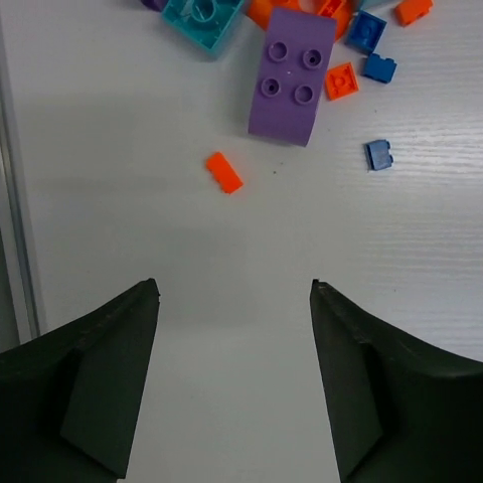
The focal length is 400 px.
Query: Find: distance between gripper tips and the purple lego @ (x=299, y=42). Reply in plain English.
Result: Around 11.8 cm, I'd say.
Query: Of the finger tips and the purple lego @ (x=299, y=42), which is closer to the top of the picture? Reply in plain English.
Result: The purple lego @ (x=299, y=42) is nearer the top of the picture than the finger tips.
